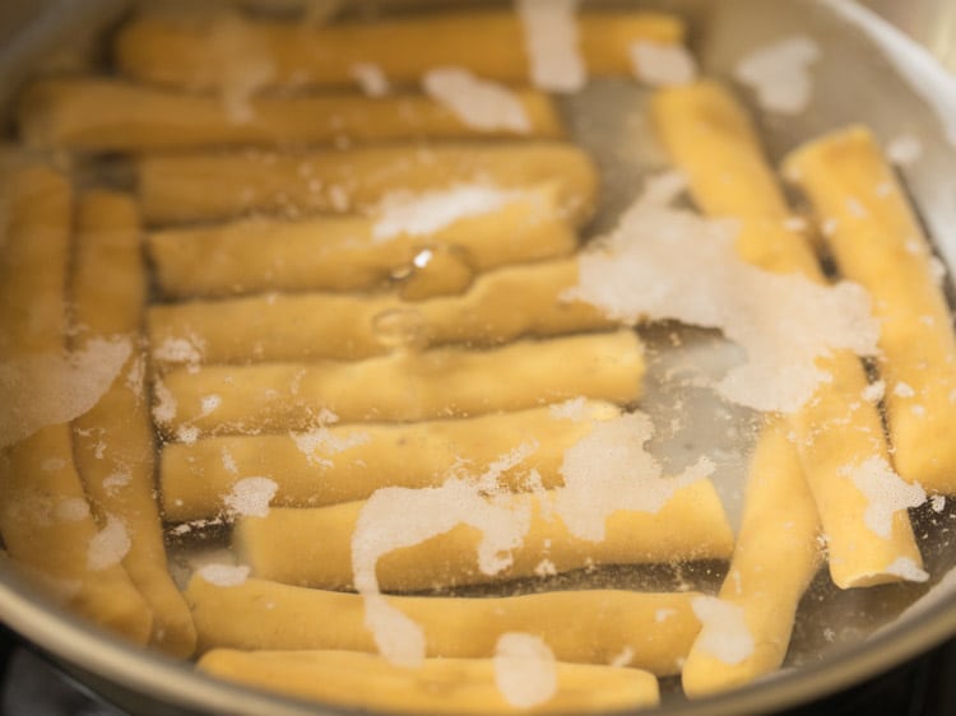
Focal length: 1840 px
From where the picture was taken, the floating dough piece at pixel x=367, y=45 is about 0.490 m away.
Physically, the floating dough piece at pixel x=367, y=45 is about 0.150 m in length.
